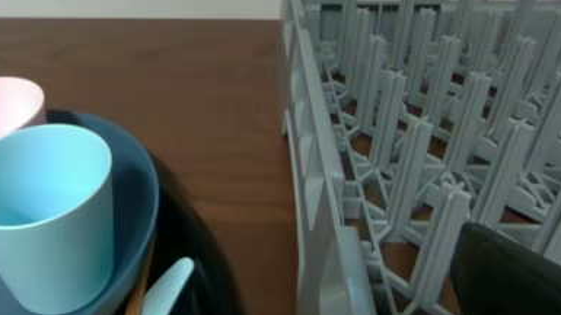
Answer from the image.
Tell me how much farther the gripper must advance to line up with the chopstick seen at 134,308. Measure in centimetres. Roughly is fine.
Approximately 10 centimetres.
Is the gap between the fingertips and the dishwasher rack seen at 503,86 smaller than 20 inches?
Yep.
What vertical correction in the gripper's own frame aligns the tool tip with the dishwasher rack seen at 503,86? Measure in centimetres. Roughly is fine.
Down by 7 centimetres.
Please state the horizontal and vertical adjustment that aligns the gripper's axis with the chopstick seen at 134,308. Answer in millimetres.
Left by 40 millimetres, down by 124 millimetres.
